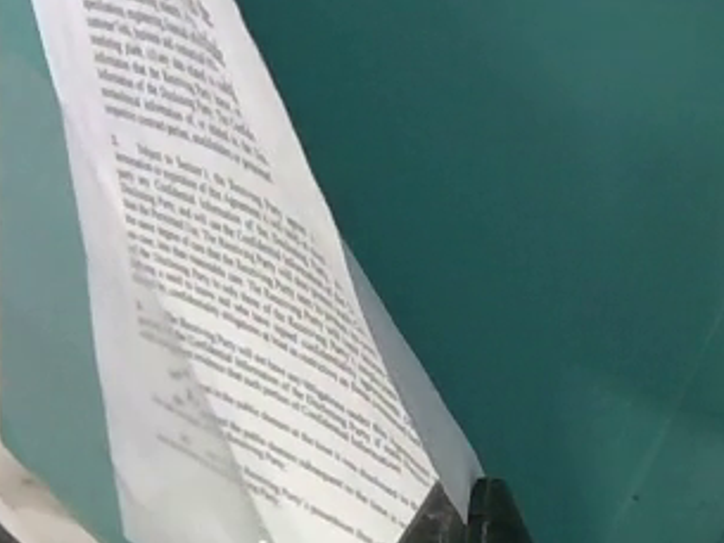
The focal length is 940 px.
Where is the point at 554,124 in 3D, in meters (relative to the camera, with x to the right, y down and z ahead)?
(0.036, -0.027, 0.172)

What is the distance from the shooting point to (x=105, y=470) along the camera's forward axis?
0.328 meters

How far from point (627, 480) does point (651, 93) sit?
7.5cm

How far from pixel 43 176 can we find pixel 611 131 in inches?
7.76

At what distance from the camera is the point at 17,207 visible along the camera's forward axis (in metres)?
0.321

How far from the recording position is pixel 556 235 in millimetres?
177

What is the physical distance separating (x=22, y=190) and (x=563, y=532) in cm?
20.9

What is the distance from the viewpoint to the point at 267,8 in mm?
218

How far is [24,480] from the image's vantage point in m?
0.380

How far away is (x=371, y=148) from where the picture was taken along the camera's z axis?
206mm

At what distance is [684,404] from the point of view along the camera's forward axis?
0.539 ft

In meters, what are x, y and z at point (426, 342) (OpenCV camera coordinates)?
(0.015, 0.016, 0.208)

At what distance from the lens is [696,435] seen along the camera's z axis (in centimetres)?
16.4

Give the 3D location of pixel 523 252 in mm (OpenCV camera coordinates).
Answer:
(32, -4, 184)

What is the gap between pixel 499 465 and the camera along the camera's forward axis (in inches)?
7.92

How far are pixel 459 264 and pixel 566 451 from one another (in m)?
0.045
